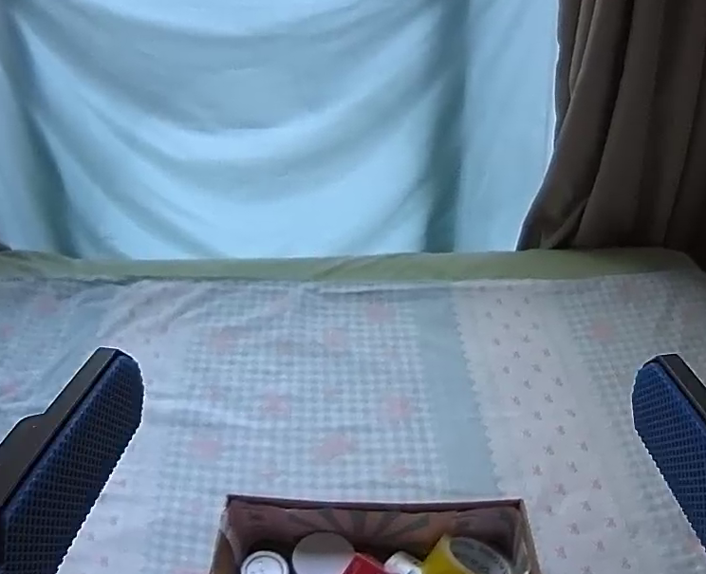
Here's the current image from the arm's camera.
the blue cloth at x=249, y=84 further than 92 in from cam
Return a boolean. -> false
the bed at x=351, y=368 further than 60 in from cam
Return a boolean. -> false
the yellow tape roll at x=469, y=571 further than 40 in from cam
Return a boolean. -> false
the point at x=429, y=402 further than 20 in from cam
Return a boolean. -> true
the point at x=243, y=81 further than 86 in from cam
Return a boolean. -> false
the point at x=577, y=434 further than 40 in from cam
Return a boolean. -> false
